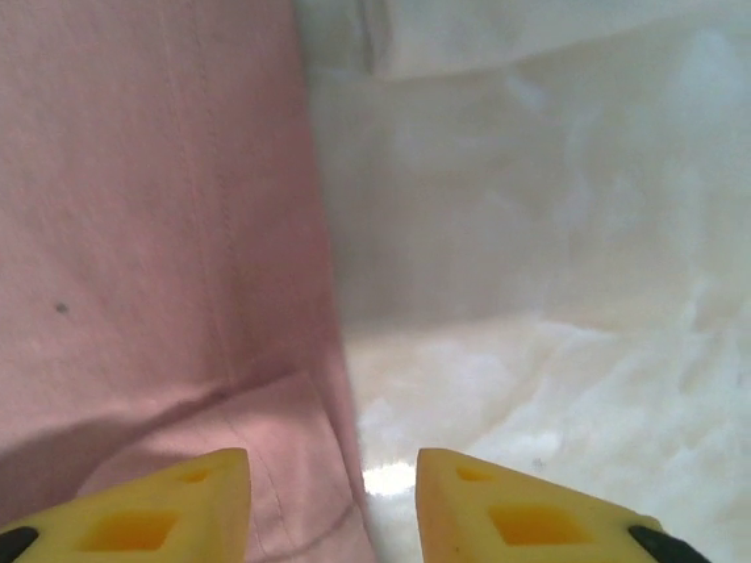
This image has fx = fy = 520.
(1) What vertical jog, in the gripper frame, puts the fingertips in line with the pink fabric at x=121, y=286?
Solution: 23 mm up
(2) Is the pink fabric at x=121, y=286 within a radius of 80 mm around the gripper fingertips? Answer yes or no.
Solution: yes
